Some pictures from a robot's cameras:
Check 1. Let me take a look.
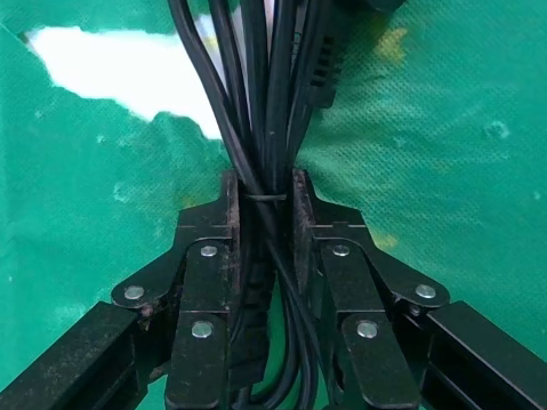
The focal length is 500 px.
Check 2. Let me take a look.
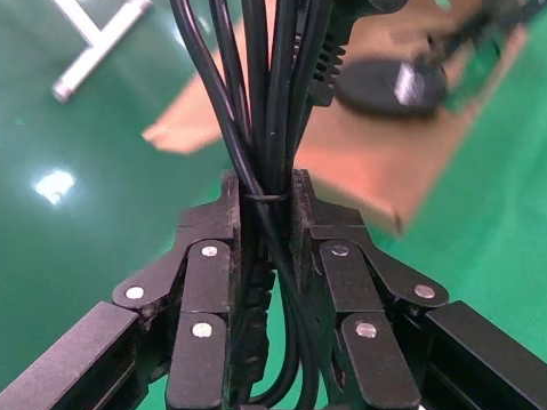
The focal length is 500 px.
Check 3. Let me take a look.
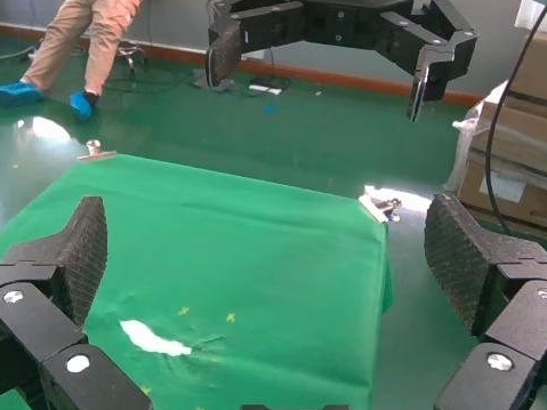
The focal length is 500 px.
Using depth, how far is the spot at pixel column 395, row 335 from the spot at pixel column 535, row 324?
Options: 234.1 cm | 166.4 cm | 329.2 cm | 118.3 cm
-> 166.4 cm
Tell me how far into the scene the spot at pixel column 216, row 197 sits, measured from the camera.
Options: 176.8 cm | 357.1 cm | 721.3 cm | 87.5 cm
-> 87.5 cm
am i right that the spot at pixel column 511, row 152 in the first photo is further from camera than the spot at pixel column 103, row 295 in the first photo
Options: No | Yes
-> No
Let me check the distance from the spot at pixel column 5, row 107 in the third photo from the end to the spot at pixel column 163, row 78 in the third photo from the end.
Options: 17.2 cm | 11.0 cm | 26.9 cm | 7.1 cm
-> 7.1 cm
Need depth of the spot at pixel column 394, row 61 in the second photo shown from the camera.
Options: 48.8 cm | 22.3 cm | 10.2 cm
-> 48.8 cm
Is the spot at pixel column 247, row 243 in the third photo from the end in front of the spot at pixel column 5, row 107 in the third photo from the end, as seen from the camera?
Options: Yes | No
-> Yes
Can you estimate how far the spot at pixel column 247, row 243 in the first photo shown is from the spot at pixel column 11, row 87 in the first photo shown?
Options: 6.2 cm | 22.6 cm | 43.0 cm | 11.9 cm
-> 11.9 cm
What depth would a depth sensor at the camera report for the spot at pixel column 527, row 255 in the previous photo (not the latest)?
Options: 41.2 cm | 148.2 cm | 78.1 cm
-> 41.2 cm
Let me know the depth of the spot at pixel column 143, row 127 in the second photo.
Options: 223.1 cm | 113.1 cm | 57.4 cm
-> 57.4 cm
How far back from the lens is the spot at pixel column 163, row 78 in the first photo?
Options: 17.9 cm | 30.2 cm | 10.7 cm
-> 17.9 cm
